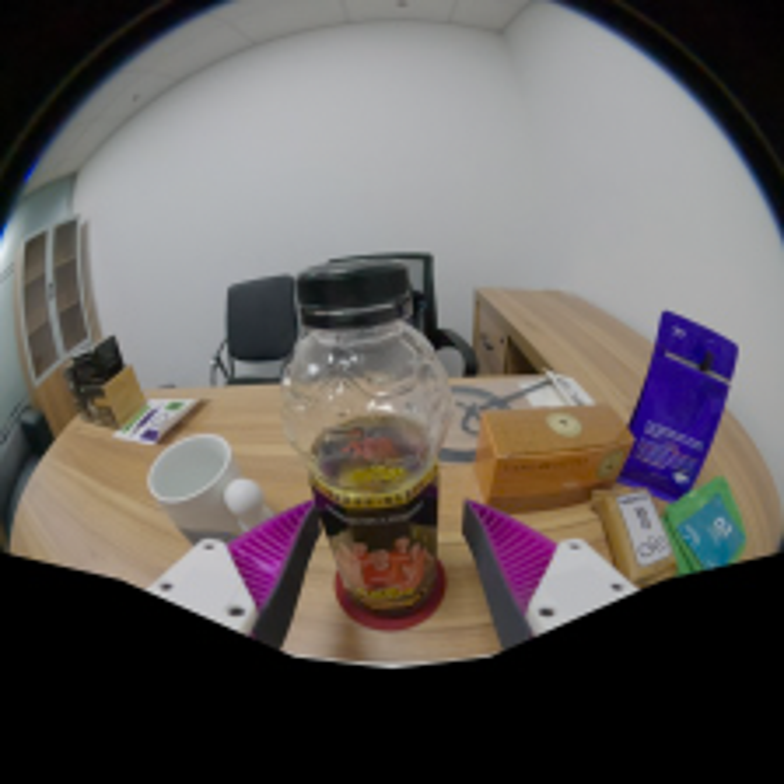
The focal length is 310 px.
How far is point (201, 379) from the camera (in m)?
1.699
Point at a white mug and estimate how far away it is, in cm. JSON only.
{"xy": [197, 481], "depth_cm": 24.9}
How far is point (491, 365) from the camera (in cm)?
101.0
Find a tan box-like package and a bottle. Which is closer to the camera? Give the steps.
Tan box-like package: pixel (526, 460), depth ≈ 22.9 cm
Bottle: pixel (365, 393), depth ≈ 10.1 cm
Comparison: 10.1 < 22.9
Closer: bottle
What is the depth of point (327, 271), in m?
0.094
